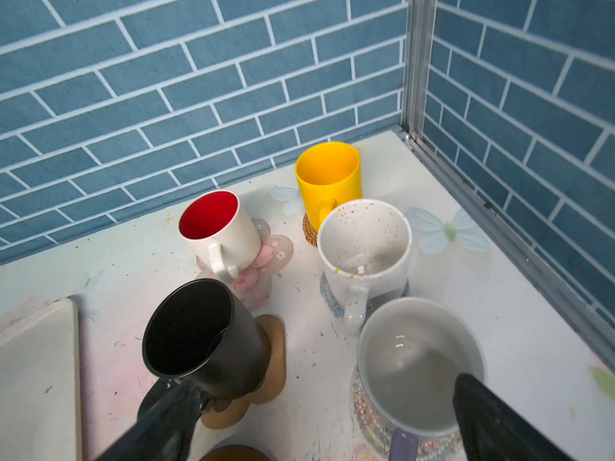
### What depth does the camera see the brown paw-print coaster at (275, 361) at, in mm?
About 286 millimeters

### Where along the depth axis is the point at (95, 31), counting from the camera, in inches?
About 14.5 inches

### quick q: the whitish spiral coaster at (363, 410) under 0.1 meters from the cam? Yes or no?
No

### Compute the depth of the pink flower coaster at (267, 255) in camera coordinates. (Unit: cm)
About 38.7 centimeters

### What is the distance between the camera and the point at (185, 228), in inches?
About 13.6 inches

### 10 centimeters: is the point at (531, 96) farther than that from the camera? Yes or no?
Yes

